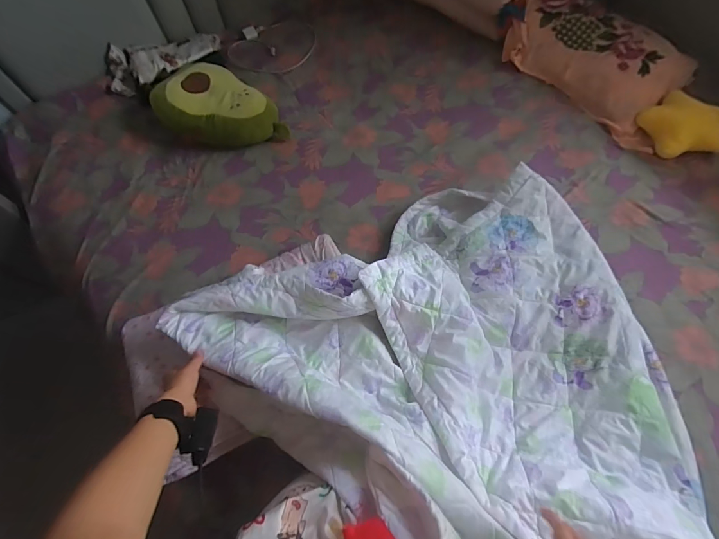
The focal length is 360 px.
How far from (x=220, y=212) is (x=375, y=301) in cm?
51.0

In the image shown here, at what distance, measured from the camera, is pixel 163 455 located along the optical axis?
0.433 m

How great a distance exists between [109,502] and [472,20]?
1438 millimetres

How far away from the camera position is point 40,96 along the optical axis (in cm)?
101.5

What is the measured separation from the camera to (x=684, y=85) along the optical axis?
1060 millimetres

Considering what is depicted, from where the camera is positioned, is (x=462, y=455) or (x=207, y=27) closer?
(x=462, y=455)

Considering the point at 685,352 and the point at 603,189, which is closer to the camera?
the point at 685,352

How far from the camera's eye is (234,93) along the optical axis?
0.971 meters

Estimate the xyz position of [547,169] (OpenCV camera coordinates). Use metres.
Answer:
(0.500, -0.268, 0.974)

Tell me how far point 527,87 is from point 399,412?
3.343 ft

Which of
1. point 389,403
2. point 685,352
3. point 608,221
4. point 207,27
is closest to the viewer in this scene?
point 389,403

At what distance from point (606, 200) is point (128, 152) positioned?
1.302 meters

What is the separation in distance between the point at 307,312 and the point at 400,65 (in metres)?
0.902

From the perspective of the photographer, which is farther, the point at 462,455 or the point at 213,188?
the point at 213,188

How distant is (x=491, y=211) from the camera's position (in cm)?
83.5

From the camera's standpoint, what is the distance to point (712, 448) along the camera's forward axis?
2.318 feet

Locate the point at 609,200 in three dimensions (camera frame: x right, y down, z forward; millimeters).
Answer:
(644, -177, 946)

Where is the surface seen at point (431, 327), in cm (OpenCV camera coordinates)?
(13.5, 10.9, 68.7)

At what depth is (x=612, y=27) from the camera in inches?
41.95

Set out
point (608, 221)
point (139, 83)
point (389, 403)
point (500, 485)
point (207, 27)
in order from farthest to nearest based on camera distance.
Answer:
point (207, 27)
point (139, 83)
point (608, 221)
point (389, 403)
point (500, 485)

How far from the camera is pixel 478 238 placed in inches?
31.78

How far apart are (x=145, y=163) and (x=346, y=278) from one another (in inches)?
27.92

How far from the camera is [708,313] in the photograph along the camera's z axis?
0.809m
